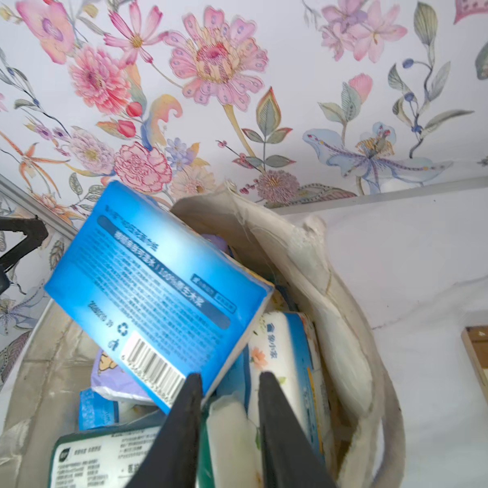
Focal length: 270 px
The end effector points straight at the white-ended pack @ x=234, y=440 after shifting 3 millimeters to the right and 80 millimeters down.
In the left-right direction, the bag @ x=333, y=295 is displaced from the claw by 64 millimeters to the right.
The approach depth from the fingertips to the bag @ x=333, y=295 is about 72 millimeters.
